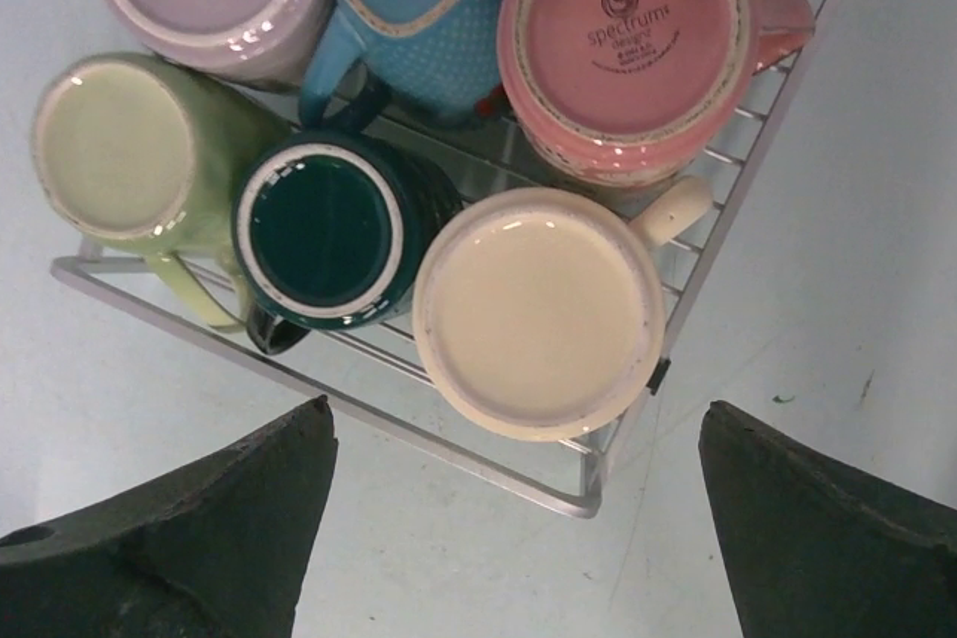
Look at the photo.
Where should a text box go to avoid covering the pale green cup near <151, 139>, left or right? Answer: right
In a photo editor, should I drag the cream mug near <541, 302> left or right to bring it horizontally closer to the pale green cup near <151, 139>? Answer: left
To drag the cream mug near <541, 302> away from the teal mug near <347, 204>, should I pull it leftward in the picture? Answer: no
